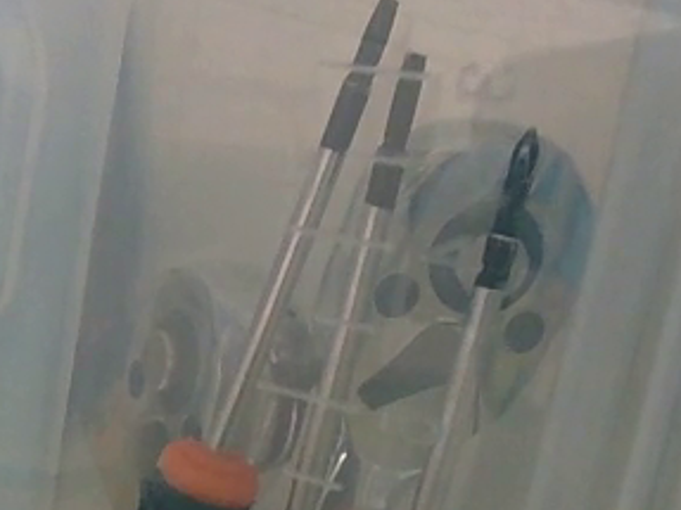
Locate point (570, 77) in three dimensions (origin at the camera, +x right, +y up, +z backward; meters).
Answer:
(0.039, 0.030, -0.172)

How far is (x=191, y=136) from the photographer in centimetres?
19.0

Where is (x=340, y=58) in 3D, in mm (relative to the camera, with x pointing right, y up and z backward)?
(-1, 37, -183)

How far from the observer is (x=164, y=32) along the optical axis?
0.631ft

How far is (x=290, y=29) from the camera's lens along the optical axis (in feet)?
0.611

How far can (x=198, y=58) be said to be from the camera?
0.191 metres

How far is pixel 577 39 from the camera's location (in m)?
0.172

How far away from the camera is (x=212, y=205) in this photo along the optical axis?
0.613 ft

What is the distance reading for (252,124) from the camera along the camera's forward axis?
0.614 ft

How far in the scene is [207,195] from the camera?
18.7 cm

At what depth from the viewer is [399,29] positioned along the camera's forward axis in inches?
7.10
